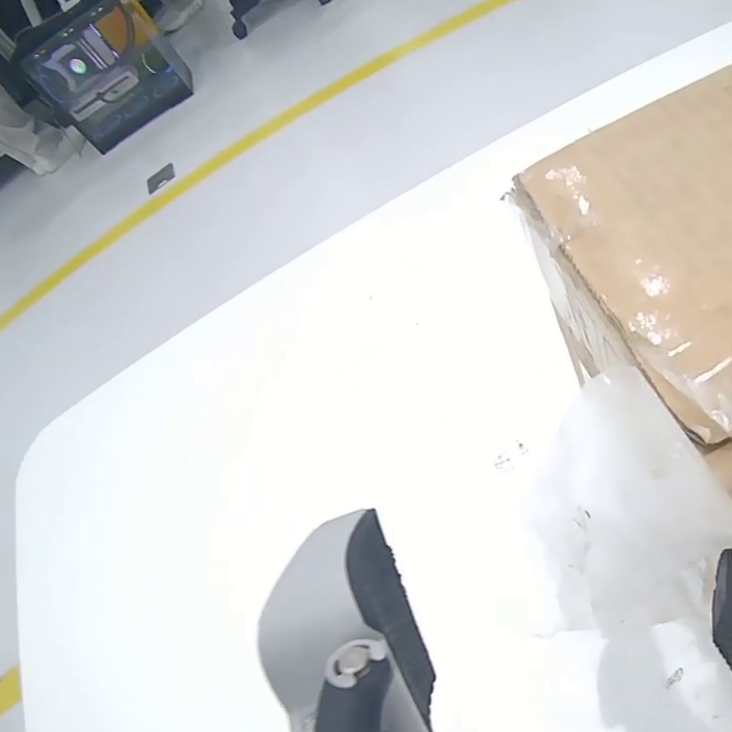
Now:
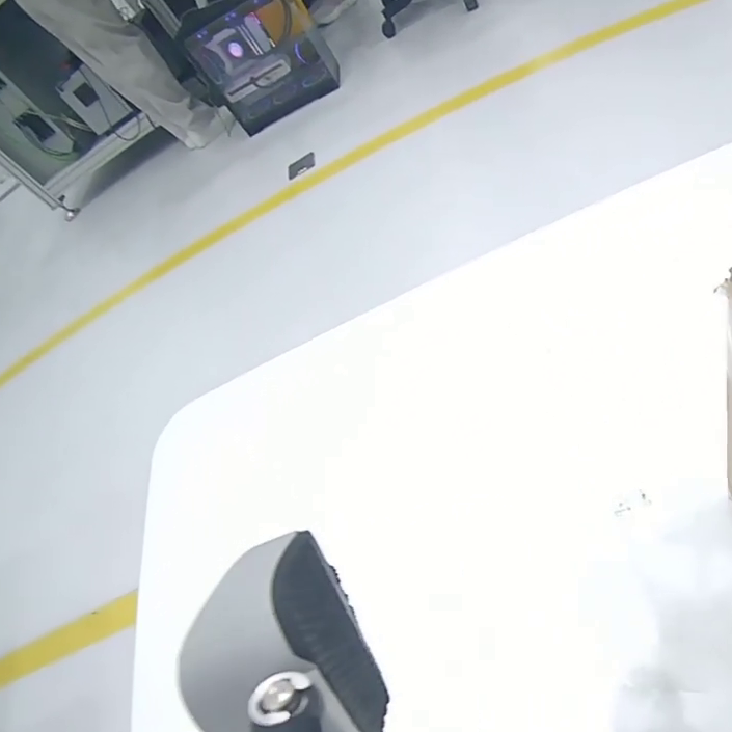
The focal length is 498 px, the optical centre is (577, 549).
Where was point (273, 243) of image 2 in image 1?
[139, 261]
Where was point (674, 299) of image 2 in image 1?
[529, 254]
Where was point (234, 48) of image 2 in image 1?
[75, 64]
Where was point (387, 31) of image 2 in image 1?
[239, 32]
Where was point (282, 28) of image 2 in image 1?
[126, 39]
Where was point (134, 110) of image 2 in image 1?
out of view
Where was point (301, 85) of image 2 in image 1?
[152, 96]
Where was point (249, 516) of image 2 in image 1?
[122, 529]
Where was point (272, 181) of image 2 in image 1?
[131, 197]
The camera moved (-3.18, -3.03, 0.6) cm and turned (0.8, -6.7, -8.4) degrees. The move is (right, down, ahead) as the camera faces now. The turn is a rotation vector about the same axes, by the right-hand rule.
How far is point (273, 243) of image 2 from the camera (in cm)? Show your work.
In image 1: (139, 261)
Lens distortion: too large to triangulate
Estimated depth ≈ 158.8 cm
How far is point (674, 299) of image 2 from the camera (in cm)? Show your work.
In image 1: (529, 254)
Lens distortion: small
With the camera's turn undone = (529, 254) rotated by (-0.8, 6.7, 8.4) degrees = (630, 264)
Disparity in x = 630 − 674 = -44 px
Pixels from centre = 630 − 577 = 53 px
Depth = (focal length × move right − pixels from centre × move ahead) / disparity = (498 × (-3.18) − 53 × 0.6) / (-44) = (-1583.64 − 31.8) / (-44) = -1615.44 / (-44) = 36.7 cm
